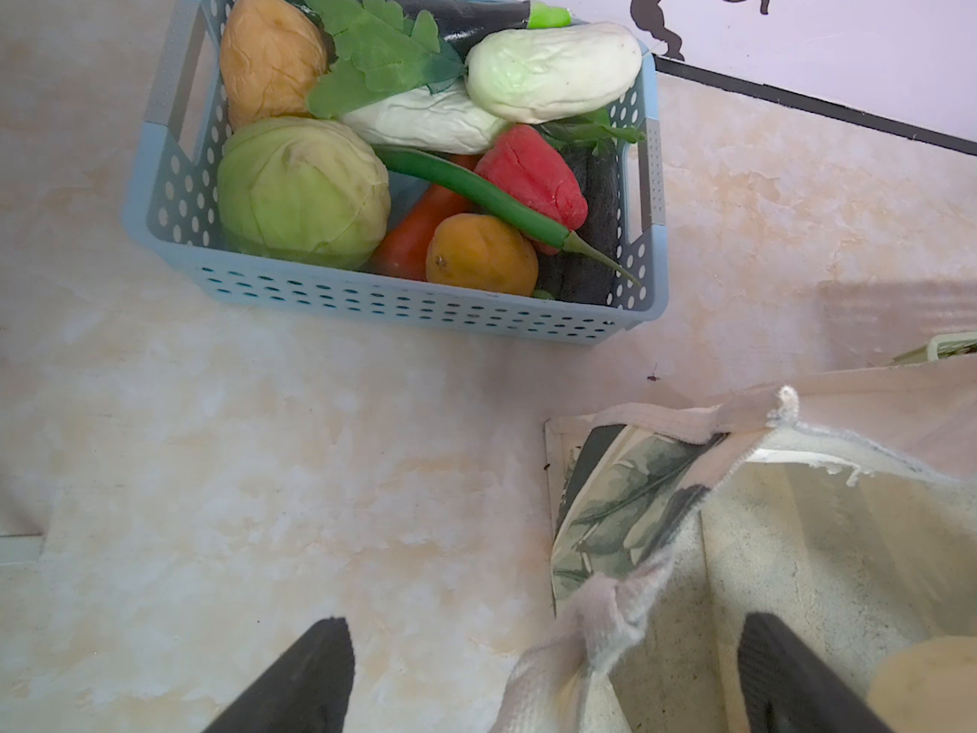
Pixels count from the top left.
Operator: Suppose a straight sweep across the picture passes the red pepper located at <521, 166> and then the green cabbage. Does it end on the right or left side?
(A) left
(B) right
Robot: A
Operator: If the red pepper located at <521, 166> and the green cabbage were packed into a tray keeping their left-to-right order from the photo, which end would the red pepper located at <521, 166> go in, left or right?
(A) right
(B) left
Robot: A
